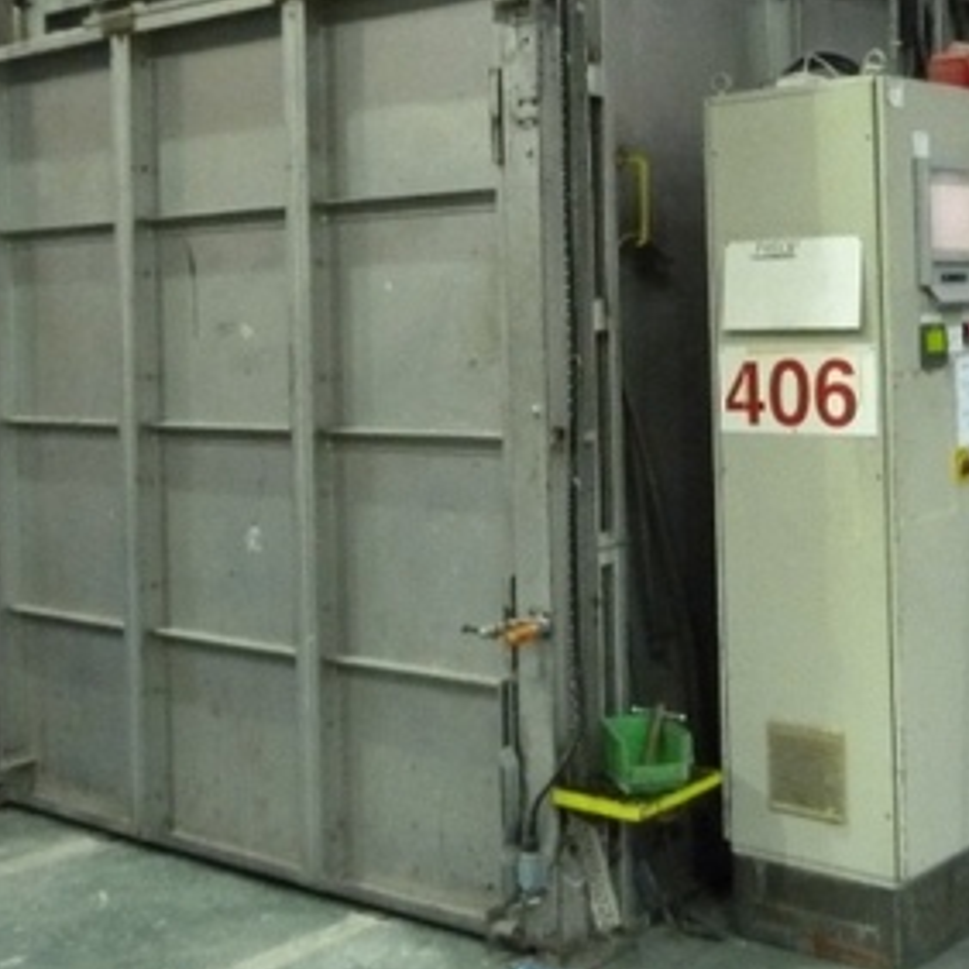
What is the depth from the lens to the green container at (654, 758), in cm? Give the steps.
Opposite edges: (602, 752), (695, 753)
Real span across the view ≈ 22.7 cm
Span in the image = sqrt((695 - 602)^2 + (753 - 752)^2) = 93 px
Focal length ≈ 1590 px
Depth = focal length * real span / span in the image = 1590 * 22.7 / 93 = 388.1 cm
